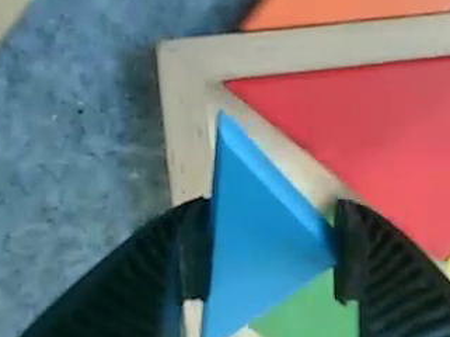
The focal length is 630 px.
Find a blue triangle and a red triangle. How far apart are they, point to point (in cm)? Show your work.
Blue triangle: at (272, 236), depth ~ 11.6 cm
Red triangle: at (428, 138), depth ~ 14.2 cm
Difference across the image ~ 3.8 cm
Depth difference = 14.2 - 11.6 = 2.6 cm
Distance = sqrt(difference across the image**2 + depth difference**2) = sqrt(3.8**2 + 2.6**2) = 4.6 cm
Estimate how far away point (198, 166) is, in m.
0.133
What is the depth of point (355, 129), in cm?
13.8
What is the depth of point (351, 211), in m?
0.119
